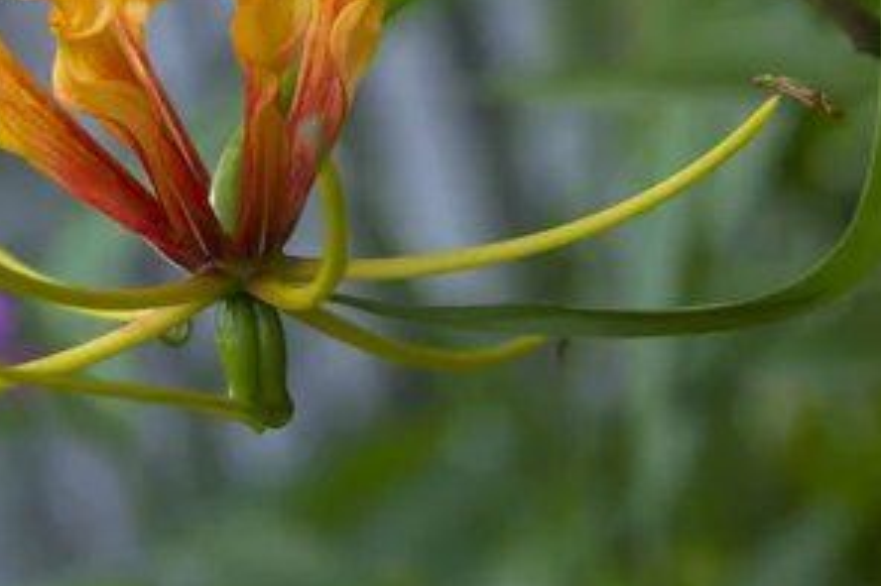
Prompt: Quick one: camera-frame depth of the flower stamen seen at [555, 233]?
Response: 23.4 centimetres

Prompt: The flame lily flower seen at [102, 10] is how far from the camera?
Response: 23.5 centimetres

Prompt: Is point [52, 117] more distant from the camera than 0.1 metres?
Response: yep

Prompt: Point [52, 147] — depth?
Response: 23.9 centimetres

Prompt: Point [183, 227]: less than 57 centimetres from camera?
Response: yep

